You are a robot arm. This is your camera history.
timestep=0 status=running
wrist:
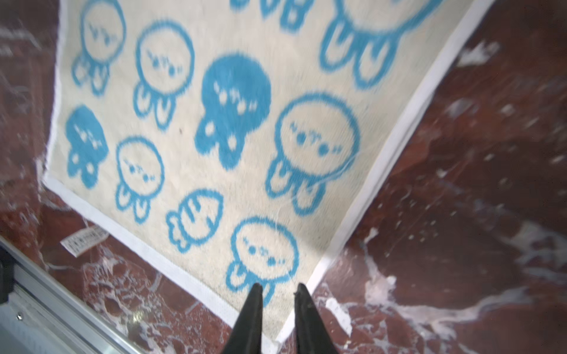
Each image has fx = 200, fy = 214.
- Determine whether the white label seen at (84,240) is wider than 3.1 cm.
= No.
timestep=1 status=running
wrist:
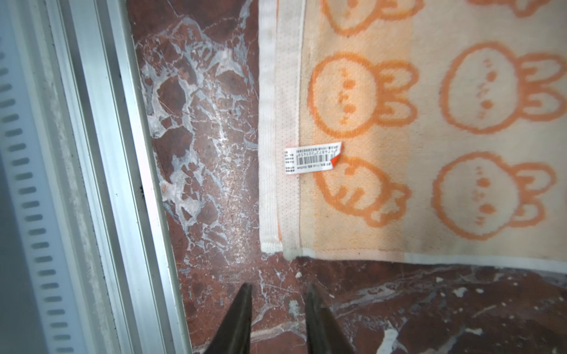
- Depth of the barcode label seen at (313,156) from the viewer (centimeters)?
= 13.7
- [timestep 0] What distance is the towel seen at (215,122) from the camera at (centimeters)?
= 13.6
